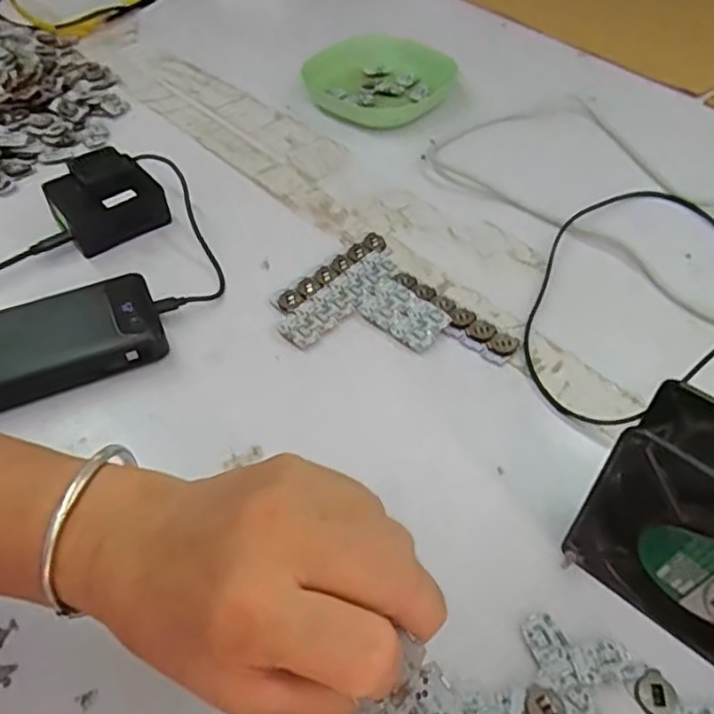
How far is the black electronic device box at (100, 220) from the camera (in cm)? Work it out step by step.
Edge pixels: (56, 221), (154, 179)
Actual size ≈ 8.6 cm
Apparent size = √((154 − 56)² + (221 − 179)²) = 107 px
Focal length ≈ 650 px
Depth = focal length × actual size ÷ apparent size = 650 × 8.6 ÷ 107 = 52.2 cm
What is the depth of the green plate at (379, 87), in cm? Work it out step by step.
Edge pixels: (302, 65), (448, 95)
Actual size ≈ 15.1 cm
Apparent size = √((448 − 302)² + (95 − 65)²) = 149 px
Depth = focal length × actual size ÷ apparent size = 650 × 15.1 ÷ 149 = 65.9 cm
